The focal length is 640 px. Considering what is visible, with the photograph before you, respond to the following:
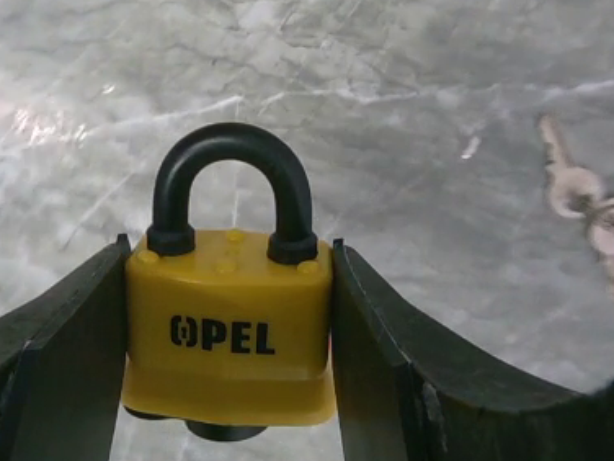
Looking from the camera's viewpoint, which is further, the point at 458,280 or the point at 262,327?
the point at 458,280

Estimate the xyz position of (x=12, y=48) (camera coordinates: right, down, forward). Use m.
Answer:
(-0.102, -0.063, 0.209)

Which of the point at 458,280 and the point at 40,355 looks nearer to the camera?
the point at 40,355

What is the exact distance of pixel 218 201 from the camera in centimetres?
23.3

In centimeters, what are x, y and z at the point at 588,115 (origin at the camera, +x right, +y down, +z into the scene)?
(9.7, -4.0, 22.9)

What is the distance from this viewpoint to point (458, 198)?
238 mm

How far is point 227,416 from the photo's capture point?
13.5cm

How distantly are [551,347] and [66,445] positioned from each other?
8.41 inches

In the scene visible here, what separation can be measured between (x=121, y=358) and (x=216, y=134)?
48mm

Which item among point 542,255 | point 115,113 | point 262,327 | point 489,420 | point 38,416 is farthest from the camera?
point 542,255

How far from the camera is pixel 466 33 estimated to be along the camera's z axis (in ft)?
0.709

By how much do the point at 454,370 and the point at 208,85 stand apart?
0.161 m

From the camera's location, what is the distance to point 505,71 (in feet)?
0.726

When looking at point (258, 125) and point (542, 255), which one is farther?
point (542, 255)

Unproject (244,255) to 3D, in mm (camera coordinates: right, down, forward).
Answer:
(-13, 5, 135)

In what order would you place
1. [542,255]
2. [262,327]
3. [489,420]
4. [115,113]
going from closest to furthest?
1. [489,420]
2. [262,327]
3. [115,113]
4. [542,255]

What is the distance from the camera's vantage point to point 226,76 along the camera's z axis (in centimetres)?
21.7

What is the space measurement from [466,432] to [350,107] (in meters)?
0.182

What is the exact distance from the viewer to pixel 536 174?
0.236 metres

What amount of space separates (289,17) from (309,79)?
22 mm

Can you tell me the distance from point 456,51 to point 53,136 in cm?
14.4

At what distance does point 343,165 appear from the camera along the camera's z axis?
9.08 inches

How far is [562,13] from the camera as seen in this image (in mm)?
215
